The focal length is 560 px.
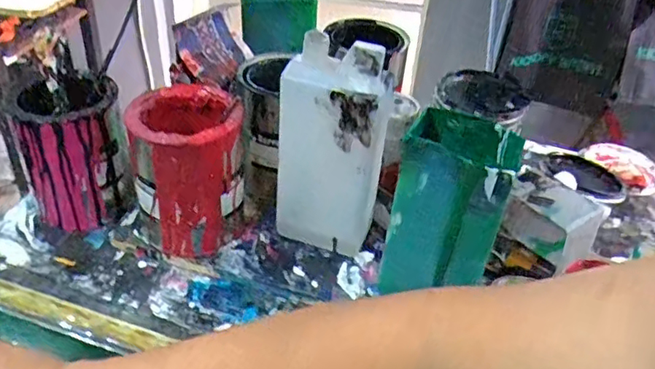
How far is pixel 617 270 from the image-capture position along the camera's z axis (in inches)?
9.91

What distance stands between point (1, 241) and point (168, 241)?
0.626 ft

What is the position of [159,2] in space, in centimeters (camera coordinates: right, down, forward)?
(-61.4, -66.4, 204.4)

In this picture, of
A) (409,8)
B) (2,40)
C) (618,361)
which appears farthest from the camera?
(409,8)

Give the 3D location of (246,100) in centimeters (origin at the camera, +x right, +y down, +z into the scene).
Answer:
(-8.9, -9.3, 61.7)

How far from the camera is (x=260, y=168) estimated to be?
2.110 feet

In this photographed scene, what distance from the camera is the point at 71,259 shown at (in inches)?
23.07

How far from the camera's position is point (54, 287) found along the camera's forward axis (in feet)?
1.825

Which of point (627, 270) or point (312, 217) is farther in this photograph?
point (312, 217)

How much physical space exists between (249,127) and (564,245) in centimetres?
37.1

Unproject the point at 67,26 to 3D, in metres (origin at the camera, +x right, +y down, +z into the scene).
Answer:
(-0.792, -0.481, 1.706)

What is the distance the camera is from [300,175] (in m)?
0.563

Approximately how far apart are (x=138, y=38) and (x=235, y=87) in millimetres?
1682

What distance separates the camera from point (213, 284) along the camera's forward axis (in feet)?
1.860

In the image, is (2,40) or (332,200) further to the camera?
(2,40)

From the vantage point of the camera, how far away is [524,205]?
60.2 centimetres

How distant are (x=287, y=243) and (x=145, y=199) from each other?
0.503 feet

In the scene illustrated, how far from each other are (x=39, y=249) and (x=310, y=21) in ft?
1.336

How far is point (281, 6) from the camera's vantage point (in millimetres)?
683

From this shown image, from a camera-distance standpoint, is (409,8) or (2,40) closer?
(2,40)

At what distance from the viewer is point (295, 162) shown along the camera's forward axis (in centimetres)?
55.7

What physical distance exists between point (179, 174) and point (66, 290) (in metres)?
0.170

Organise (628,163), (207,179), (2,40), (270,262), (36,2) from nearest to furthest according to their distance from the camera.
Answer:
(207,179) → (270,262) → (628,163) → (2,40) → (36,2)
